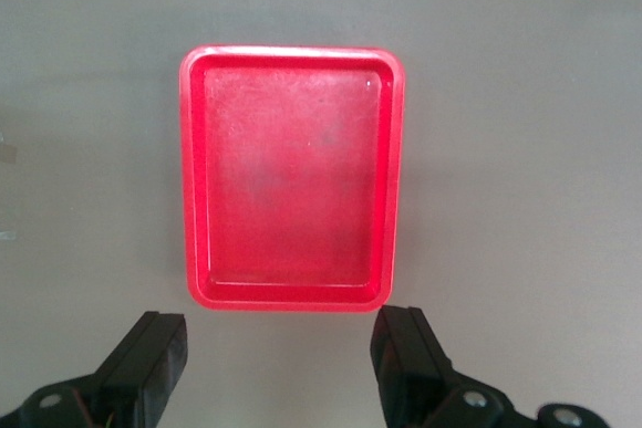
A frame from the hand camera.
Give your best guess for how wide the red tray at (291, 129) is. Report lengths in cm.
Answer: 26 cm
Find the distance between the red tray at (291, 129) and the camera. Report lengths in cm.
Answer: 54 cm
